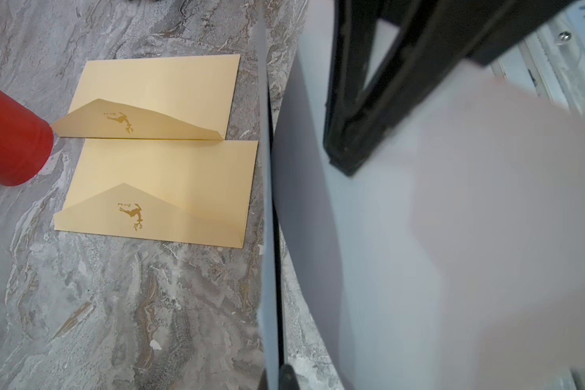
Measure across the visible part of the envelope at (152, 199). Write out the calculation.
Real span ≈ 10.7 cm
Edges: (149, 238), (159, 140)
Apparent span = √((159 - 149)² + (238 - 140)²) = 99 px
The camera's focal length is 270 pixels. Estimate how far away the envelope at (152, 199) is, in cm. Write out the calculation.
Distance = focal length × real span / apparent span = 270 × 10.7 / 99 = 29.2 cm
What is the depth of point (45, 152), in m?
0.320
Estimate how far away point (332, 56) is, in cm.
8.3
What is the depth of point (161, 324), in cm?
24.8
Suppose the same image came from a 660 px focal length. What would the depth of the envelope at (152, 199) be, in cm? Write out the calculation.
Distance = focal length × real span / apparent span = 660 × 10.7 / 99 = 71.3 cm
